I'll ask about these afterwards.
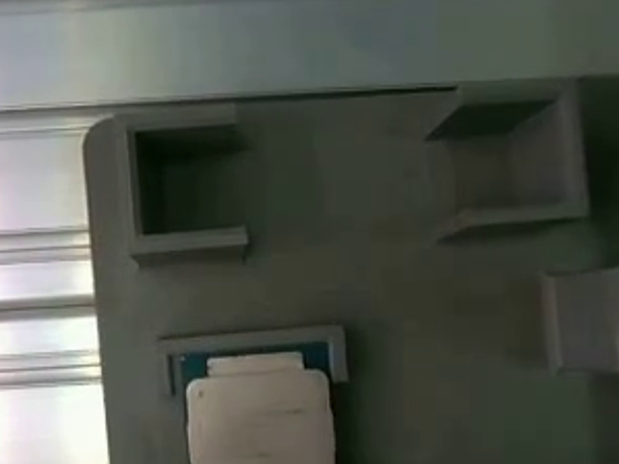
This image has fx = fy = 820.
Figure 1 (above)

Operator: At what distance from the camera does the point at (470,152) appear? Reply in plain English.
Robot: 26.9 cm, roughly.
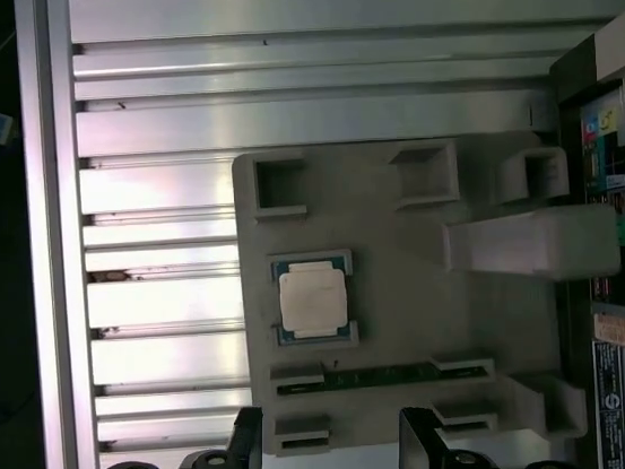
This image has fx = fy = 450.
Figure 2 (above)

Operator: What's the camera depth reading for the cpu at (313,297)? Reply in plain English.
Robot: 29.1 cm or so.
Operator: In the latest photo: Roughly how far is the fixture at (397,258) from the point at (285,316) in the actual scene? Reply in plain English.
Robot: Around 8.7 cm.
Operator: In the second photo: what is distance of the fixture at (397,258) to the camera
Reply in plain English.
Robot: I'd estimate 30.9 cm.
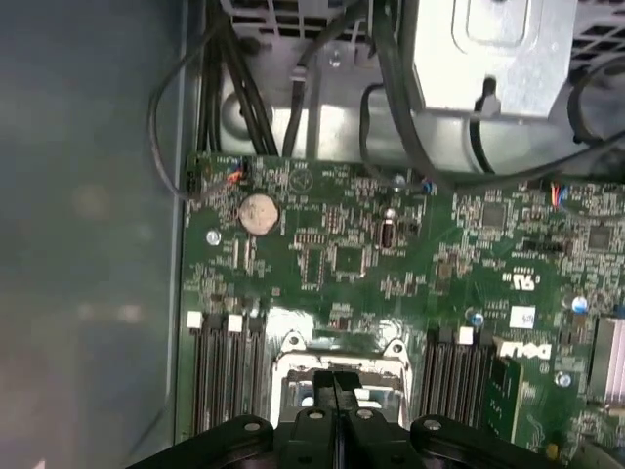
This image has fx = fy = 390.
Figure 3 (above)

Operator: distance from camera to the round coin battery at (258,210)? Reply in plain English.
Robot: Approximately 20.0 cm.
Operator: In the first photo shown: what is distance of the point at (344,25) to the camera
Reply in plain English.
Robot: It's 27.6 cm away.
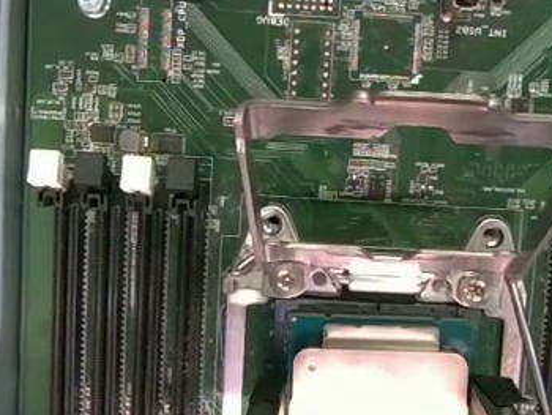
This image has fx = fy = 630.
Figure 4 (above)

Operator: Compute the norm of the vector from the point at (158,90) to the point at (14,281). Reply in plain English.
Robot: roughly 6.1 cm
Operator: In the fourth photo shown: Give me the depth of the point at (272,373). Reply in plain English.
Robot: Maybe 16.2 cm.
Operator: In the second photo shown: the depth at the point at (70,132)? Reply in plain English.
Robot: 30.9 cm.
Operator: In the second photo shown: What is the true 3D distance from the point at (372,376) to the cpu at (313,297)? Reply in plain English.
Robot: Best guess: 6.7 cm.
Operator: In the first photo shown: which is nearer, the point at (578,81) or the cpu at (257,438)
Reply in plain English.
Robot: The cpu at (257,438), by the look of it.
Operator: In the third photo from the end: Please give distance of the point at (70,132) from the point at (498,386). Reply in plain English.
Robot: I get 34.7 cm.
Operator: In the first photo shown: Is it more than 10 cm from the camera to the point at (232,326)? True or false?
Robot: True
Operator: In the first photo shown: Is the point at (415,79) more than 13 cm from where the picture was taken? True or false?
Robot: True
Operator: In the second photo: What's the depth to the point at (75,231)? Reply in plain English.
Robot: Depth: 30.7 cm.
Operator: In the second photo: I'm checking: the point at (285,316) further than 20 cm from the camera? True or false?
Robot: True
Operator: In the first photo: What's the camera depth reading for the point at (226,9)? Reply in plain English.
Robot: Estimated at 27.2 cm.
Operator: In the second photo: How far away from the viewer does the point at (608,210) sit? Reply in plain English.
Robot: About 17.4 cm from the camera.
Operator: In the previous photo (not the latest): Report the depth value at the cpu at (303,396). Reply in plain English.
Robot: It's about 20.2 cm away.
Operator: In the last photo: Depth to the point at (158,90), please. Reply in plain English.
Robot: About 15.9 cm.
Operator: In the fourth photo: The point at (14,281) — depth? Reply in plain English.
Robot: Close to 16.7 cm.
